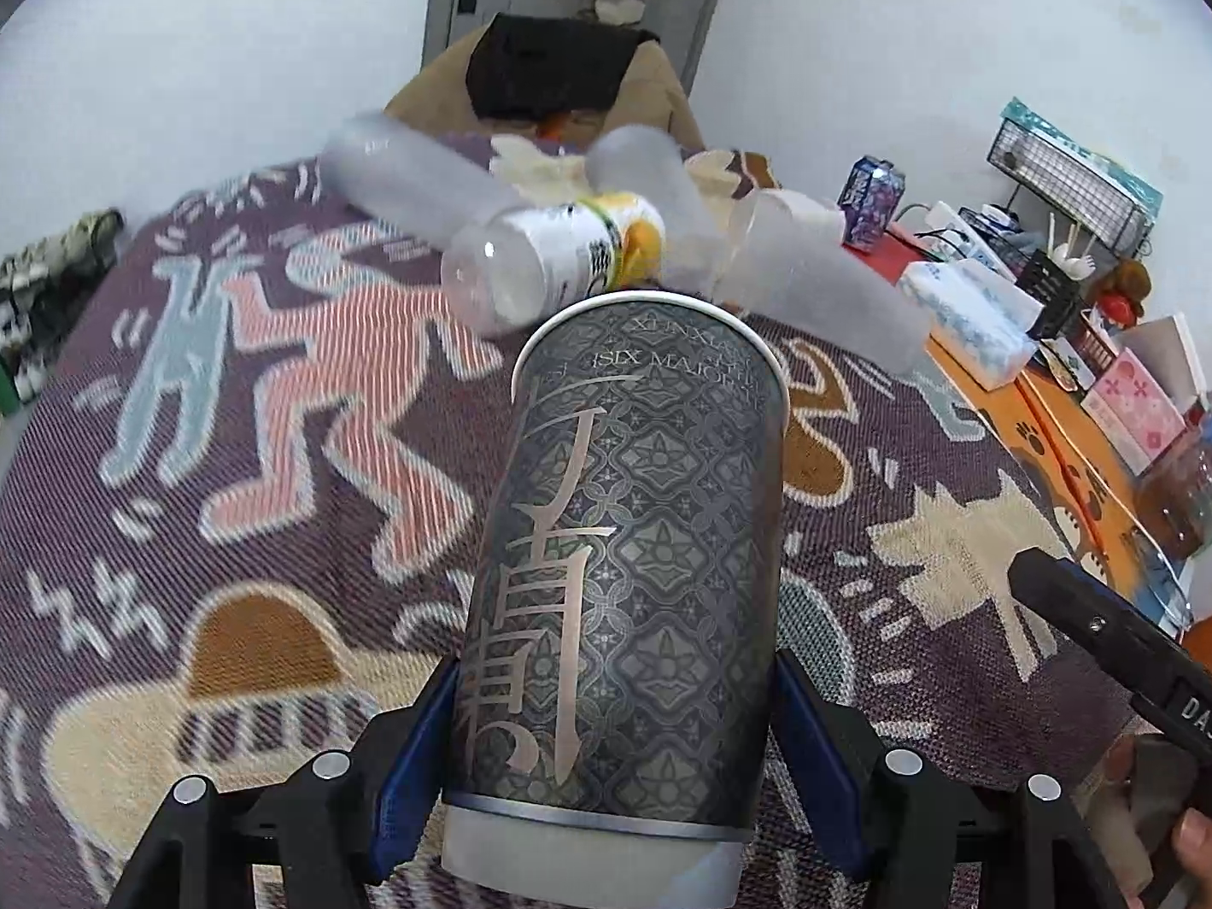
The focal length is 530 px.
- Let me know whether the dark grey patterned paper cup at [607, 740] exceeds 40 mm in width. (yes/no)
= yes
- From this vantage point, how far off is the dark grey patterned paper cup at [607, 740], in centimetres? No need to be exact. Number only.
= 9
